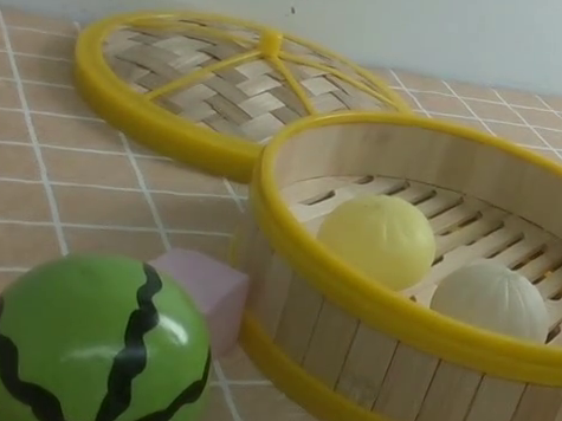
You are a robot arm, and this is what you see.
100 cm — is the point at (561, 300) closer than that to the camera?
yes
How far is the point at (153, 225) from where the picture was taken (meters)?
0.553 m
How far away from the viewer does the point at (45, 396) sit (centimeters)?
34.5 cm
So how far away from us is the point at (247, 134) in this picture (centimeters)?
63.4 cm
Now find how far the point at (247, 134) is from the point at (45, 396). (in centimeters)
31.1 cm
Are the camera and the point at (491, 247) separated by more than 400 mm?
yes
